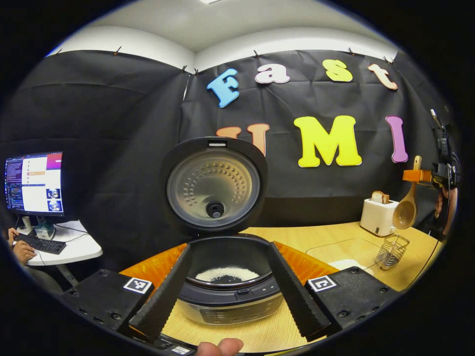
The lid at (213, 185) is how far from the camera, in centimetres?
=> ~31.4cm
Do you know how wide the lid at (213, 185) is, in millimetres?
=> ~216mm
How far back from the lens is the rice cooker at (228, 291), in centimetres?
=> ~16.1cm
